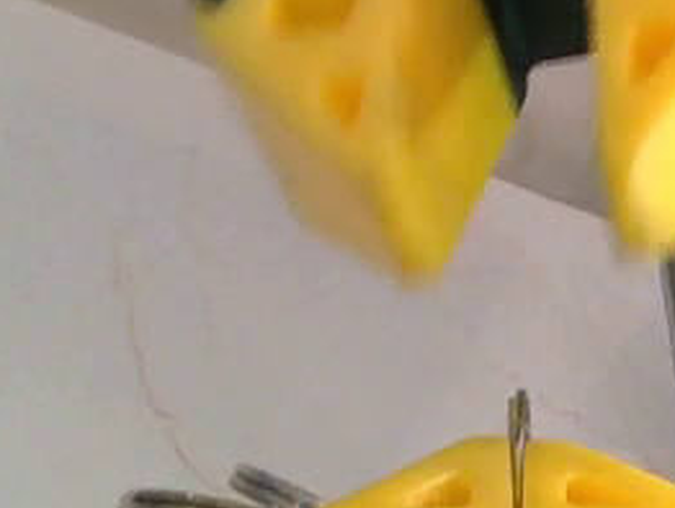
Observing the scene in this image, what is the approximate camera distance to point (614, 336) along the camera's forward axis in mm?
623

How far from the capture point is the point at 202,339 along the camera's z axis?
520 mm

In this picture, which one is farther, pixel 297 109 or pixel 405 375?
pixel 405 375

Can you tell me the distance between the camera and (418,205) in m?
0.106

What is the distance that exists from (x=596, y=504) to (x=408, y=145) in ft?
0.136

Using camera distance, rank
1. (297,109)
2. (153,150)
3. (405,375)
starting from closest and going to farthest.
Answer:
(297,109) → (405,375) → (153,150)

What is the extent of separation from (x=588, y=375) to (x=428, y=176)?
1.656 ft

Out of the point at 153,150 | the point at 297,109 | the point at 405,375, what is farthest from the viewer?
the point at 153,150

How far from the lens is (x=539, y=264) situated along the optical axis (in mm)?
648

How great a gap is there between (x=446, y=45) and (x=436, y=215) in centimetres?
2.6

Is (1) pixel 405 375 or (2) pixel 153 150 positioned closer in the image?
(1) pixel 405 375

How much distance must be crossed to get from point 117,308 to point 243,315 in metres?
0.062

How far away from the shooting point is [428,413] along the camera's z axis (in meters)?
0.531

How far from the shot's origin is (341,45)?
4.17 inches

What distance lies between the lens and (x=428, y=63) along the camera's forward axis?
0.115 m

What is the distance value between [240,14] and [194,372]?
40.3cm

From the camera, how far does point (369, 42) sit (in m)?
0.104

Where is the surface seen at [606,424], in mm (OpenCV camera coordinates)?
(150, 95, 566)

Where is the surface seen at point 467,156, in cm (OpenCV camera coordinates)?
(1.7, -1.2, 12.9)

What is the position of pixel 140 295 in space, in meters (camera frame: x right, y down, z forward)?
(-0.094, 0.018, 0.526)

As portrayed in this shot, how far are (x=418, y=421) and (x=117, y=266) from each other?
169 millimetres

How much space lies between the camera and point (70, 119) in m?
0.599
